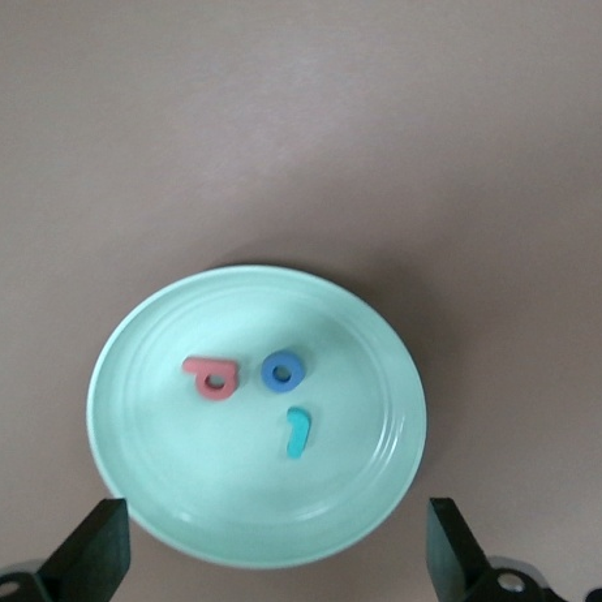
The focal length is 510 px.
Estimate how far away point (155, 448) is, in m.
0.314
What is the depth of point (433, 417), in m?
0.324
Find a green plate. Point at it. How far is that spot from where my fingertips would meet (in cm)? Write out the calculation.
Where the fingertips would meet: pixel (279, 509), depth ≈ 16.4 cm
Green plate: pixel (201, 468), depth ≈ 32.2 cm
Ahead = object depth - fingertip depth = 32.2 - 16.4 = 15.8 cm
Right of the fingertips ≈ -6.0 cm
Down from the fingertips ≈ 3.3 cm
Distance = √(ahead² + right² + down²) = √(15.8² + (-6.0)² + 3.3²) = 17.2 cm
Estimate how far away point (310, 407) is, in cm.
31.3
